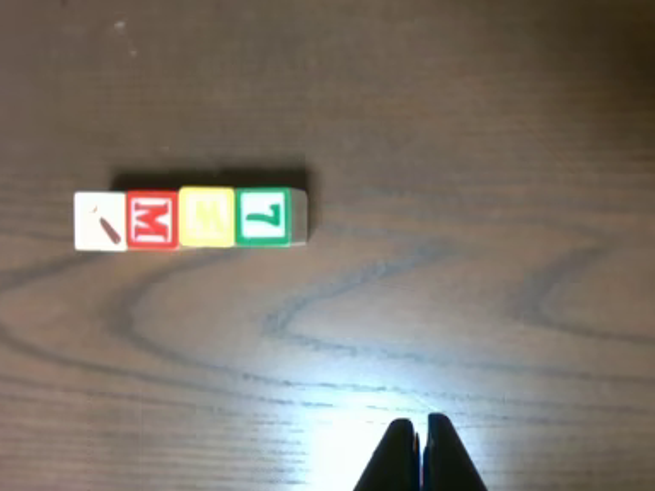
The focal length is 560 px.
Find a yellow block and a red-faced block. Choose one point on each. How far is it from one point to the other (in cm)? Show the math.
Yellow block: pixel (207, 219), depth ≈ 28.6 cm
Red-faced block: pixel (150, 203), depth ≈ 28.9 cm
Gap across the image ≈ 3.2 cm
Depth gap = 28.9 - 28.6 = 0.3 cm
Straight-line distance = sqrt(gap across the image^2 + depth gap^2) = sqrt(3.2^2 + 0.3^2) = 3.2 cm
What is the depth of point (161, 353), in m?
0.326
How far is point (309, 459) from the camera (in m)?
0.319
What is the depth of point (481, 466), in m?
0.307
